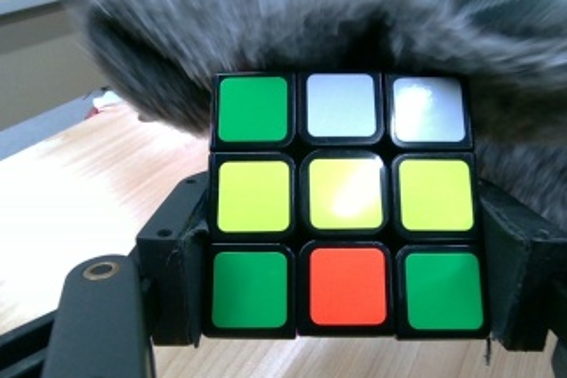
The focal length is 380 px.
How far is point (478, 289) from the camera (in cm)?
8.0
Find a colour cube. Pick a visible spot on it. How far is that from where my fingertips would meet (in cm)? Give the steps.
Where the fingertips would meet: at (327, 199), depth ≈ 11.2 cm
Colour cube: at (347, 258), depth ≈ 8.2 cm
Forward = object depth − fingertip depth = 8.2 − 11.2 = -3.0 cm
Right of the fingertips ≈ 0.2 cm
Down from the fingertips ≈ 1.2 cm
Total distance = √(forward² + right² + down²) = √((-3.0)² + 0.2² + 1.2²) = 3.2 cm
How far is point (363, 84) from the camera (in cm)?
9.0
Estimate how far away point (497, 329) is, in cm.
7.7
